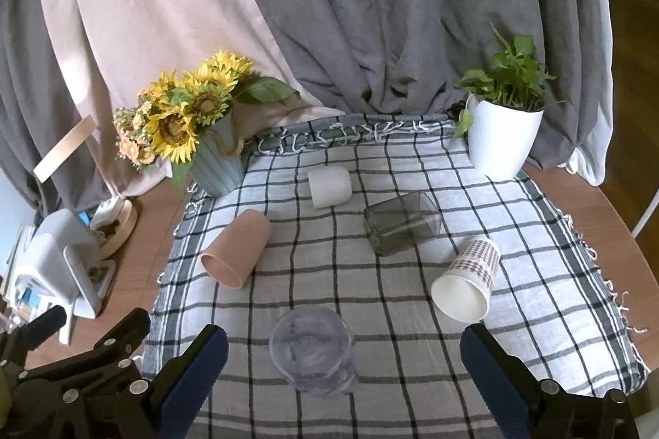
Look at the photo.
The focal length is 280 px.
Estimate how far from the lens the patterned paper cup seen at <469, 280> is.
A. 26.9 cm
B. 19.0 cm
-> A.
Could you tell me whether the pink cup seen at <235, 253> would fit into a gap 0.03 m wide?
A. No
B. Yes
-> A.
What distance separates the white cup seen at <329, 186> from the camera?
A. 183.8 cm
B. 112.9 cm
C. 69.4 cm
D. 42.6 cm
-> D.
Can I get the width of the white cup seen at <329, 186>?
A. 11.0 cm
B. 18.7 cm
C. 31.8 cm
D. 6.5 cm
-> D.
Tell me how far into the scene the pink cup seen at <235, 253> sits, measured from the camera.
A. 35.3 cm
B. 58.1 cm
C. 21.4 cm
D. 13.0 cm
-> A.
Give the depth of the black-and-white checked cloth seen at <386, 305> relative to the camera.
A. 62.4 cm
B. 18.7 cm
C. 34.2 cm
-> C.
